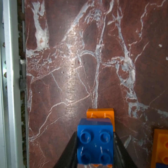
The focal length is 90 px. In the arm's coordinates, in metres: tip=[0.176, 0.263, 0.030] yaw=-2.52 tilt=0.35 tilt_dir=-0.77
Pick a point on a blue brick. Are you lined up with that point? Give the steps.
Blue brick: pixel (95, 139)
Going straight down, the gripper lands at: (94, 136)
Gap right in the image: about 0.001 m
Gap up in the image: about 0.005 m (measured parallel to the ground, though from here the point appears below the landing spot)
Image right, in the arm's axes = (cos(yaw), sin(yaw)) = (cos(-2.52), sin(-2.52)) = (-0.813, -0.582)
Image up, in the arm's axes = (-sin(yaw), cos(yaw)) = (0.582, -0.813)
Move = gap right * image right + gap up * image up = 0.001 * (-0.813, -0.582) + 0.005 * (0.582, -0.813) = (0.002, -0.005) m
New position = tip + move = (0.176, 0.263) + (0.002, -0.005) = (0.178, 0.258) m
Length of the move = sqrt(0.002^2 + (-0.005)^2) = 0.005 m
Lined up (within 0.02 m)? 0.005 < 0.02, so yes
